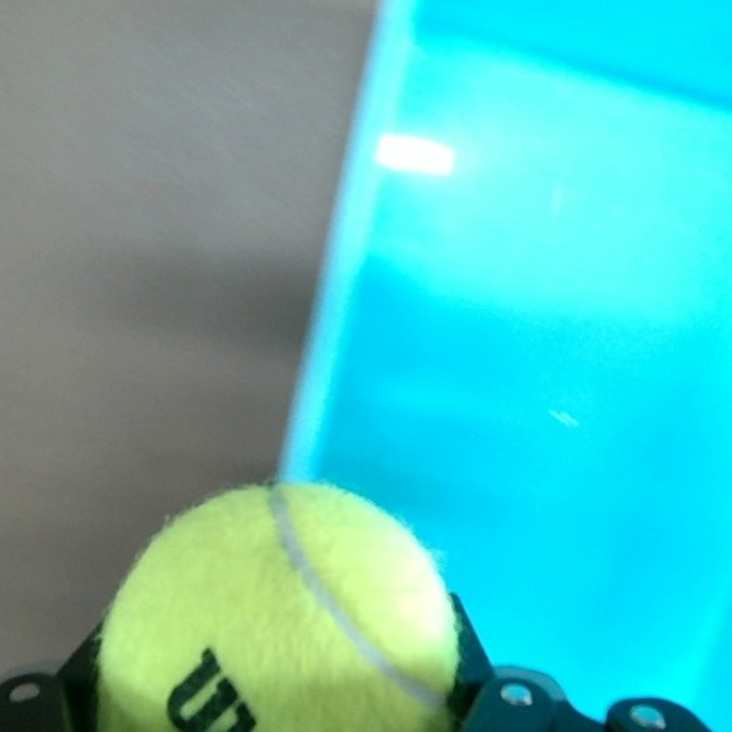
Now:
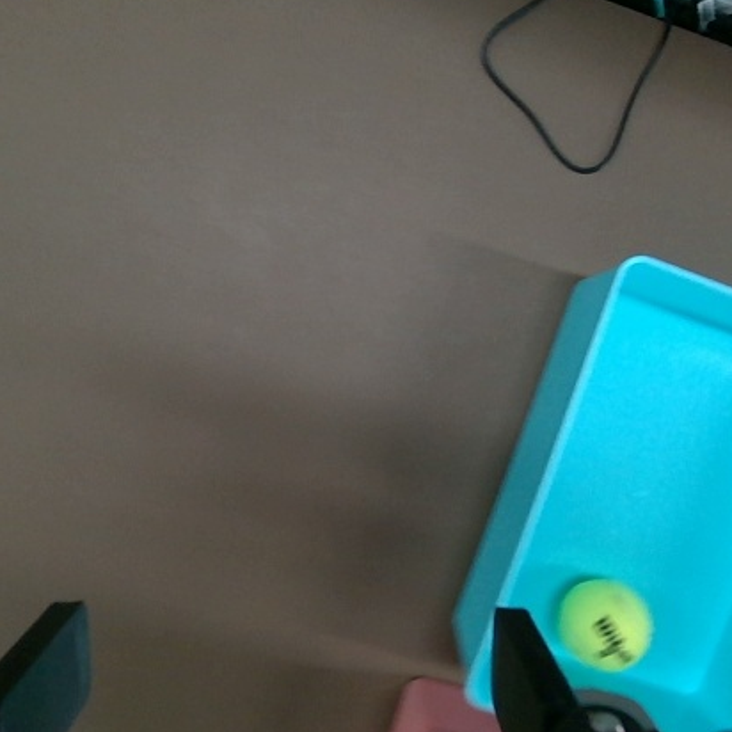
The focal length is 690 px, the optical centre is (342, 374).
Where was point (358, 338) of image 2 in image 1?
[15, 196]
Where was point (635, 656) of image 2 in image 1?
hidden
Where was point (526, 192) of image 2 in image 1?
out of view
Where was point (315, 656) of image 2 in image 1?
hidden
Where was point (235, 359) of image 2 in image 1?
out of view
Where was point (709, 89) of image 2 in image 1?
out of view
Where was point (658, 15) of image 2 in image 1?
out of view
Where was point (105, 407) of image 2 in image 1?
out of view
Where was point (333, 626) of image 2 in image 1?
hidden
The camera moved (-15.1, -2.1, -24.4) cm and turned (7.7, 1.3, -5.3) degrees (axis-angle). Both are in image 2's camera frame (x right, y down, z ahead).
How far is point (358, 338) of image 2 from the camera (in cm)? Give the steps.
Match in image 1: (15, 196)
Lens distortion: small
With the camera's turn undone = (15, 196) rotated by (-7.7, -1.3, 5.3) degrees = (18, 261)
Shift in x = 18 - 358 = -340 px
Pixels from centre = 18 - 342 = -324 px
Depth = (focal length * move right - pixels from centre * move ahead) / shift = (690 * (-15.1) - (-324) * (-24.4)) / (-340) = (-10419 - 7905.6) / (-340) = -18324.6 / (-340) = 53.9 cm
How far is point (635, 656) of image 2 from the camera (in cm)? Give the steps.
Match in image 1: hidden, so can't triangulate
Depth ~ 51.9 cm
